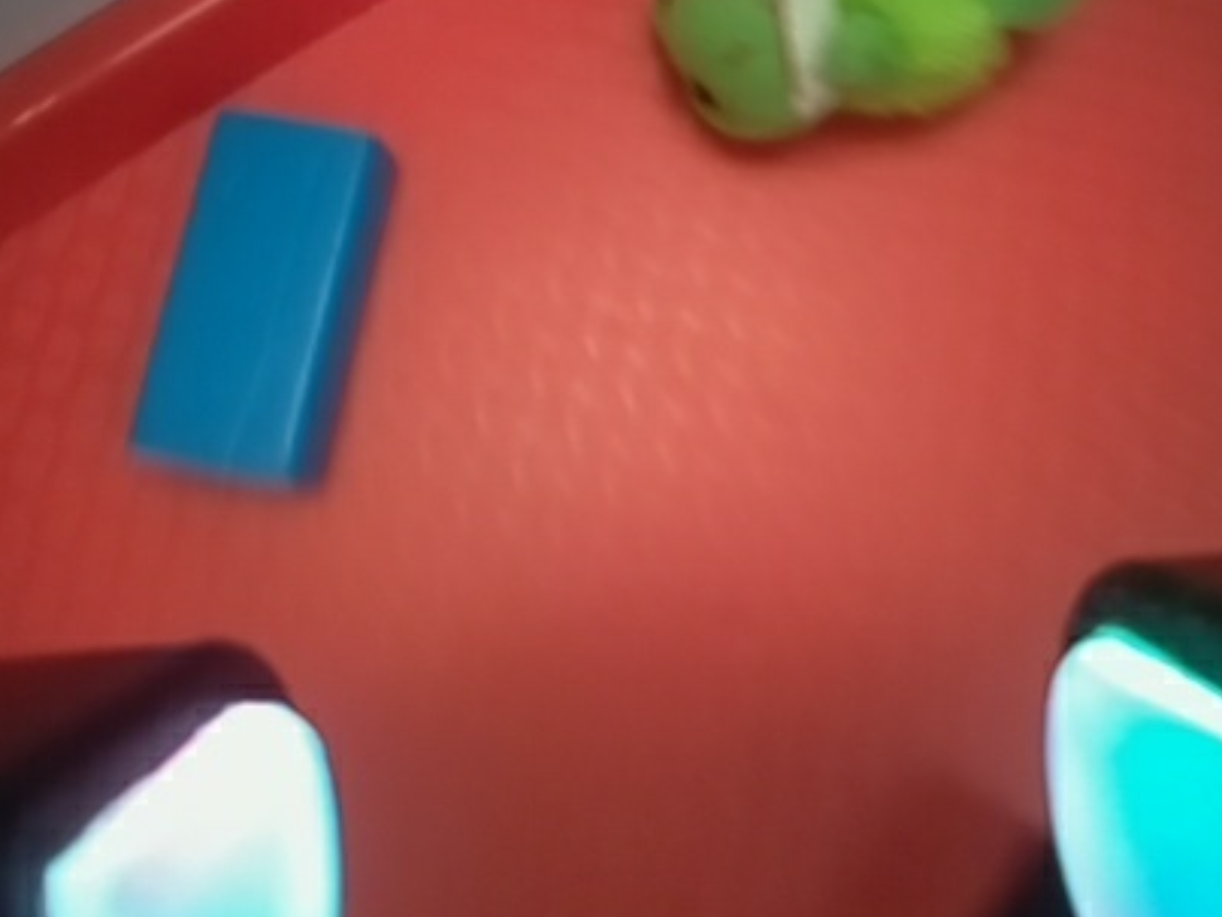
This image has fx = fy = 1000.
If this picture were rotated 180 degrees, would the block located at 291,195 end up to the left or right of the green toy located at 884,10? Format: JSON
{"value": "right"}
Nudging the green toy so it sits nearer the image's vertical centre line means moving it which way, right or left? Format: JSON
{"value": "left"}
